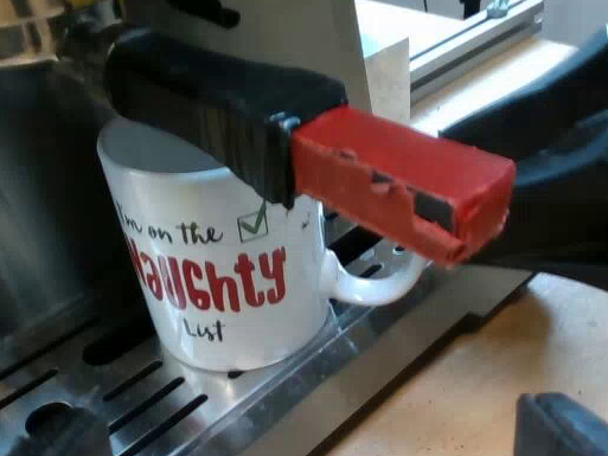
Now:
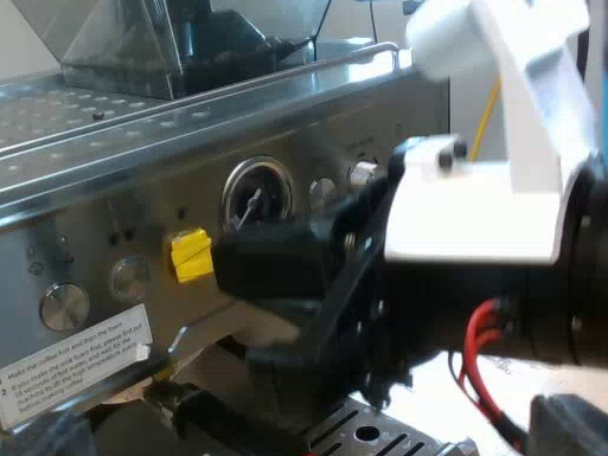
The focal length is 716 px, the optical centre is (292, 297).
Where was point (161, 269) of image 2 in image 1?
out of view
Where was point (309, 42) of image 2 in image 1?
out of view
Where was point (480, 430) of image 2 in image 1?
hidden
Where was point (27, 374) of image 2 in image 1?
out of view
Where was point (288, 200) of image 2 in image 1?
out of view
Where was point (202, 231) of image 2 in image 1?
out of view
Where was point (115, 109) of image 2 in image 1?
out of view
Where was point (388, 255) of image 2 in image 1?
out of view
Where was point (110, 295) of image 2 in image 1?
out of view
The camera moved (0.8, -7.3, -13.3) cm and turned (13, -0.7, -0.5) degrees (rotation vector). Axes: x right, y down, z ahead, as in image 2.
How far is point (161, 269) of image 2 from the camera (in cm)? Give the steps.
Match in image 1: out of view, so can't triangulate
Estimated depth ≈ 31.2 cm
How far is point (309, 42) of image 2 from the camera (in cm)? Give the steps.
Match in image 1: out of view, so can't triangulate
Estimated depth ≈ 42.1 cm
